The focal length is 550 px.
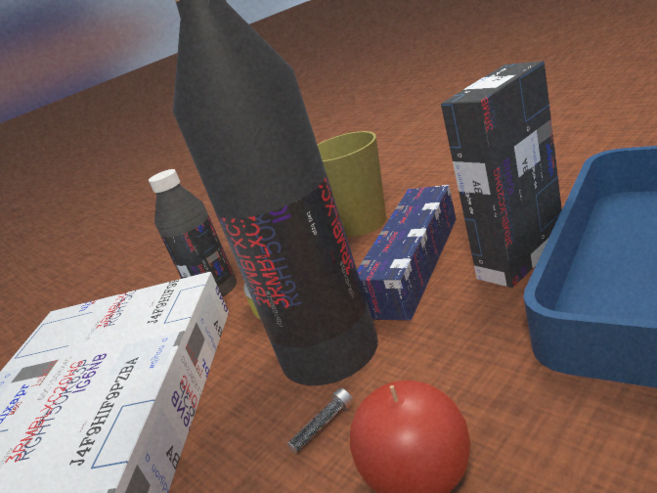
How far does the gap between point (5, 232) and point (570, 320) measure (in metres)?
1.19

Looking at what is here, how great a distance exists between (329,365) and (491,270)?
0.553ft

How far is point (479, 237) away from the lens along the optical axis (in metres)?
0.48

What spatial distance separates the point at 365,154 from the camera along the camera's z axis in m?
0.61

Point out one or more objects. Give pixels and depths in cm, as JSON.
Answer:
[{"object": "box", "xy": [407, 252], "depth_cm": 49.8}, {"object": "bolt", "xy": [321, 419], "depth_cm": 39.4}, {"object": "bottle", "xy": [189, 232], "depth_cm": 58.2}]

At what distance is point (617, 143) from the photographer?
67.1 cm

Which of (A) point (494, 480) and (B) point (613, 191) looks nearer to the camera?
(A) point (494, 480)

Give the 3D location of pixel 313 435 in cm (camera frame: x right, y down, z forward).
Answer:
(-1.1, 13.3, 38.8)

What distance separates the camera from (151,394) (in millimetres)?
406

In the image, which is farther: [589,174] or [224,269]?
[224,269]

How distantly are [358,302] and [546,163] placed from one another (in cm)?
20.6

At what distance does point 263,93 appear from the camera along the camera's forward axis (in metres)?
0.34

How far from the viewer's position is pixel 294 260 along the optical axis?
391 millimetres

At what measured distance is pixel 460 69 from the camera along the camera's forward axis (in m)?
1.22

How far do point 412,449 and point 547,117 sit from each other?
12.31 inches

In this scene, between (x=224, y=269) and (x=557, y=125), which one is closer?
(x=224, y=269)

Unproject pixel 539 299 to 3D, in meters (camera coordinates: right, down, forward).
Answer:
(0.151, 0.038, 0.402)

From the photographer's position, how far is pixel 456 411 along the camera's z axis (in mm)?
316
